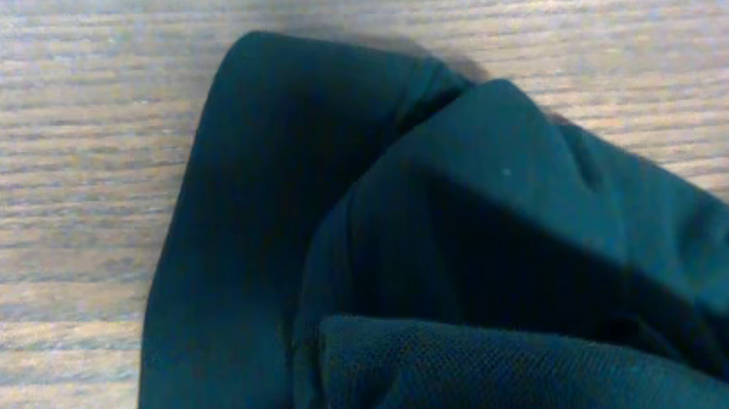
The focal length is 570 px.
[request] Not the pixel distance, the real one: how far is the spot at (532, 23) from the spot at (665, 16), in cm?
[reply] My estimate is 6.2 cm.
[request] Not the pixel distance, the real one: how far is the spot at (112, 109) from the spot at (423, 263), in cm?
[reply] My estimate is 12.3 cm.
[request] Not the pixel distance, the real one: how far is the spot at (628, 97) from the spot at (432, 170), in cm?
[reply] My estimate is 10.9 cm.
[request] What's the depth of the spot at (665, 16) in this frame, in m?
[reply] 0.247 m from the camera.
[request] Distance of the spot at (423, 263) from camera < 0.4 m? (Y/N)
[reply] Y.
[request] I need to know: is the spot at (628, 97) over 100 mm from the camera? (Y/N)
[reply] Y.
